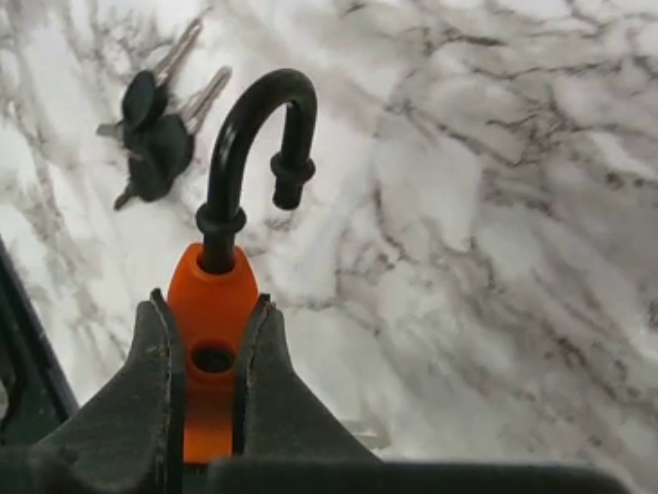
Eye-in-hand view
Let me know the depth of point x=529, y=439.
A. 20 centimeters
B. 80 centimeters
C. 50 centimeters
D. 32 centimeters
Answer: A
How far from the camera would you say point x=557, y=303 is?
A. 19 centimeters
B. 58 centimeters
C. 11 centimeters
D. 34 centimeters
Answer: A
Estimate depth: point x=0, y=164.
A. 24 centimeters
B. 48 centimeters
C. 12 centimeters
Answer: B
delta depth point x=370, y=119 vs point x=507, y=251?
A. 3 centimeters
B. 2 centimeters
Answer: A
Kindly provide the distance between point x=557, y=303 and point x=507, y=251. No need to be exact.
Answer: 2 centimeters
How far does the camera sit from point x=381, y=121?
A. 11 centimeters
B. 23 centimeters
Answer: B
